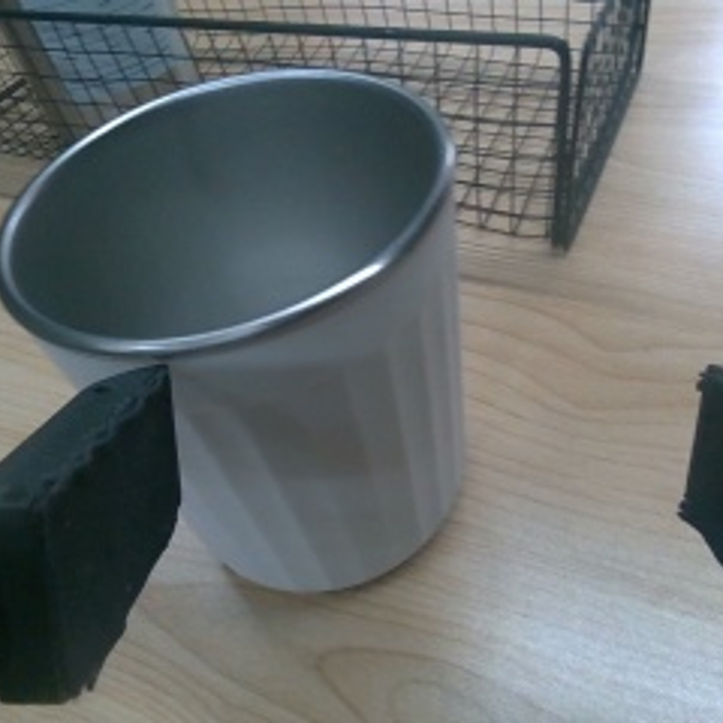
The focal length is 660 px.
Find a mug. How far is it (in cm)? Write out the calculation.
Position in the image: (227, 242)
Opposite edges: (219, 81), (236, 569)
Span in the image = sqrt((236 - 219)^2 + (569 - 81)^2) = 488 px
Physical span: about 11.7 cm
Depth = focal length * physical span / span in the image = 660 * 11.7 / 488 = 15.8 cm
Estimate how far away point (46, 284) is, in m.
0.128
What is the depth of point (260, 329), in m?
0.098
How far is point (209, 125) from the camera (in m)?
0.155
